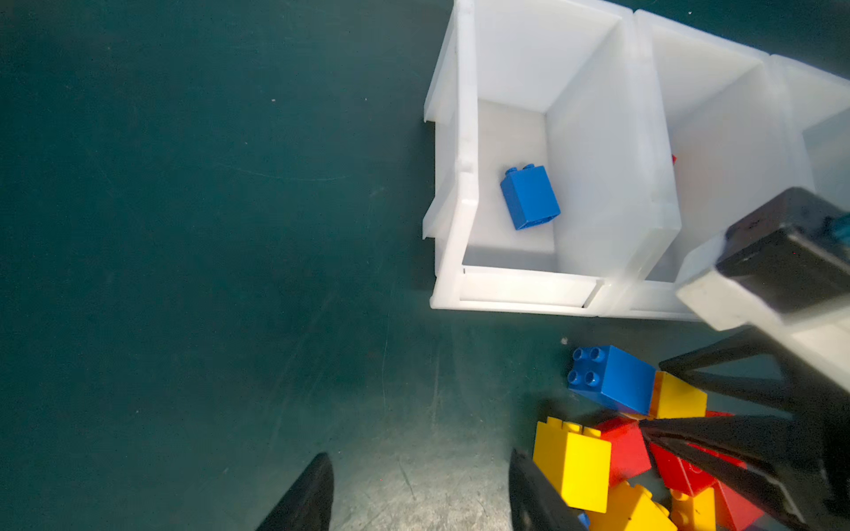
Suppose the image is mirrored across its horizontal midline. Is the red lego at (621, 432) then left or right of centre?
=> right
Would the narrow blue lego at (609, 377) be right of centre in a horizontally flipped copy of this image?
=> no
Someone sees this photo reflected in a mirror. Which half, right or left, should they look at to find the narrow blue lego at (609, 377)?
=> left
